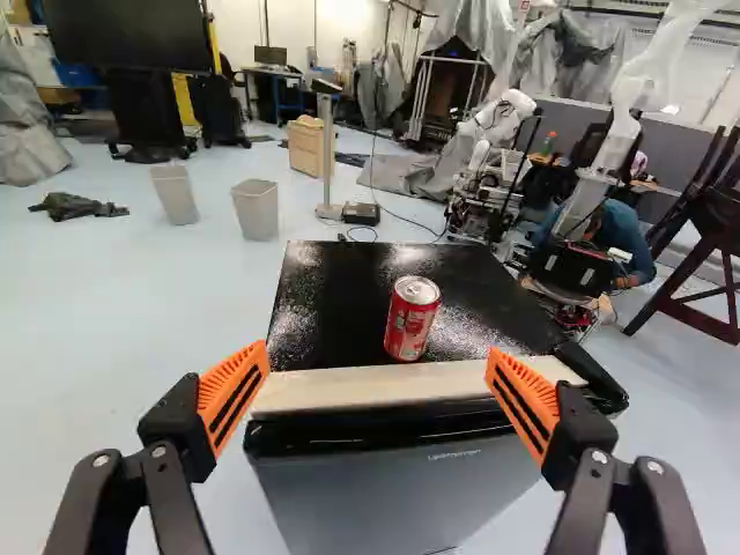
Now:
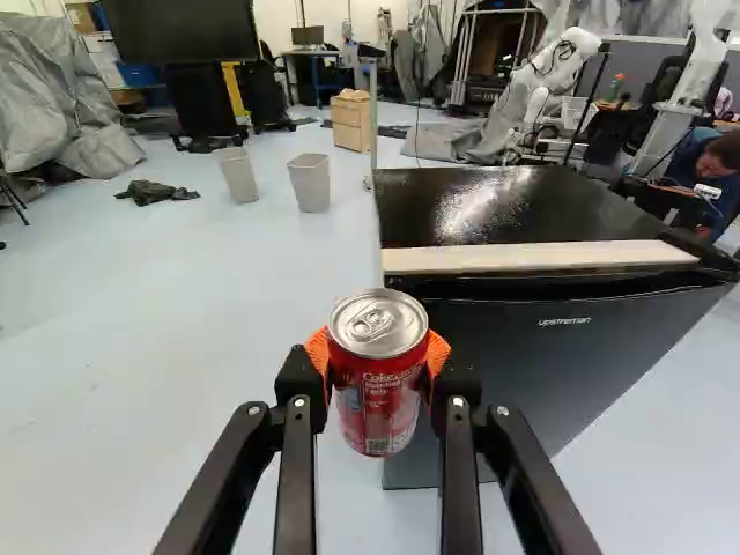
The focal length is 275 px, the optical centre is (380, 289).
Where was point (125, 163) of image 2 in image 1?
[47, 169]
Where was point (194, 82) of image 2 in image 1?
[138, 89]
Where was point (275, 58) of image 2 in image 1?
[235, 72]
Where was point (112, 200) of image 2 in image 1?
[24, 212]
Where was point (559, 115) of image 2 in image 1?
[499, 164]
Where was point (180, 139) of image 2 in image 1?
[118, 146]
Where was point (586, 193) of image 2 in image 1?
[497, 287]
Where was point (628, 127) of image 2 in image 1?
[558, 181]
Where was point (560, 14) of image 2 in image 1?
[505, 69]
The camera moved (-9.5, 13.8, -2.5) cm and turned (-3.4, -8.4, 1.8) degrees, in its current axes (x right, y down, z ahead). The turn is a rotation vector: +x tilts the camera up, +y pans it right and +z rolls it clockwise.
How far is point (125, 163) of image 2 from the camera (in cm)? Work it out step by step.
Match in image 1: (47, 169)
Lens distortion: too large to triangulate
Estimated depth ~ 303.8 cm
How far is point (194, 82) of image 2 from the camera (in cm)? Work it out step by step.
Match in image 1: (138, 89)
Lens distortion: too large to triangulate
Estimated depth ~ 308.2 cm
